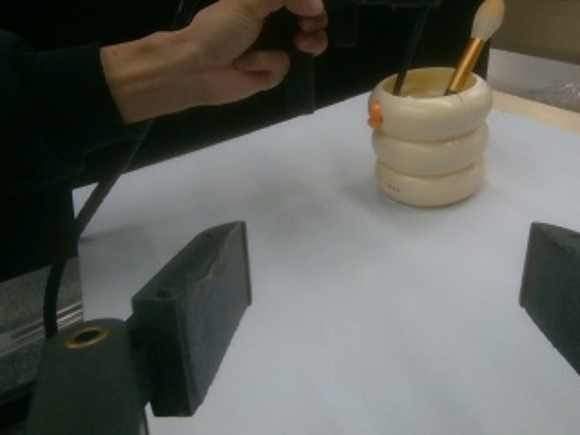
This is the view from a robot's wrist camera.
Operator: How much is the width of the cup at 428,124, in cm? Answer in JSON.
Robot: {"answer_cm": 9.7}
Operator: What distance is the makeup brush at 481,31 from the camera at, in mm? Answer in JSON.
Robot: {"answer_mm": 325}
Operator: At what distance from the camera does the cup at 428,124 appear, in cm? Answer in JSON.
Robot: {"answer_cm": 30.4}
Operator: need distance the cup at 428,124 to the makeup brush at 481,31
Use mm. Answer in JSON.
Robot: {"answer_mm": 98}
